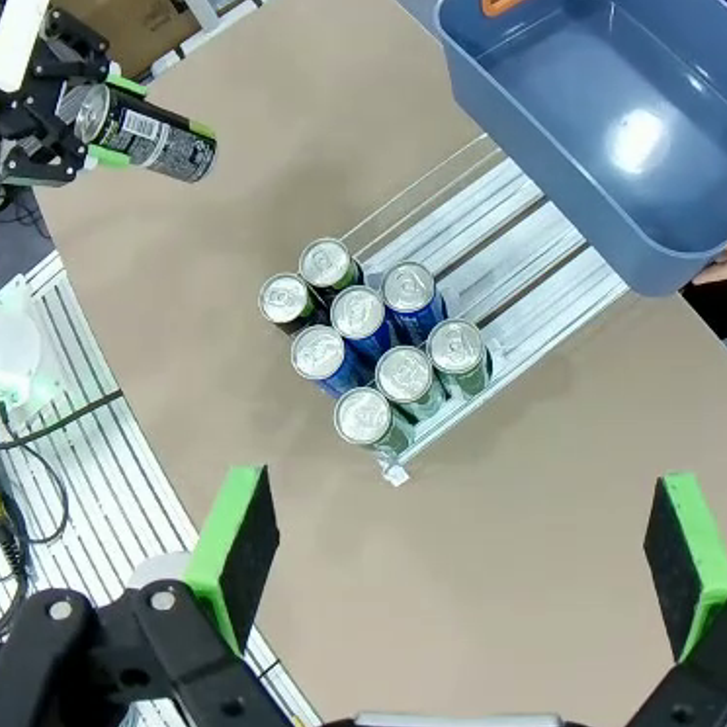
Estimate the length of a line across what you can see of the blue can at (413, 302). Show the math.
Real size ≈ 4.7 cm
Opposite edges: (394, 314), (437, 287)
Size in pixels = √((437 - 394)² + (314 - 287)²) = 51 px
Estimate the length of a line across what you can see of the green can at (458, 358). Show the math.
Real size ≈ 4.7 cm
Opposite edges: (436, 370), (483, 346)
Size in pixels = √((483 - 436)² + (370 - 346)²) = 53 px
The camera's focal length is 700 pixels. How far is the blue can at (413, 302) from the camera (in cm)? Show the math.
Distance from the camera = focal length × real size / size in pixels = 700 × 4.7 / 51 = 64.5 cm
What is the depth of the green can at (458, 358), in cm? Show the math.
Distance from the camera = focal length × real size / size in pixels = 700 × 4.7 / 53 = 62.1 cm
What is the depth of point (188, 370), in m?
0.805
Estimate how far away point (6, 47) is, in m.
0.335
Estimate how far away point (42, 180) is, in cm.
44.1
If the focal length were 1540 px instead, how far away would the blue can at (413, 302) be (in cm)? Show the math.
Distance from the camera = focal length × real size / size in pixels = 1540 × 4.7 / 51 = 141.9 cm
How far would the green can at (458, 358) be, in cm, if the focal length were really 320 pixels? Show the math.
Distance from the camera = focal length × real size / size in pixels = 320 × 4.7 / 53 = 28.4 cm
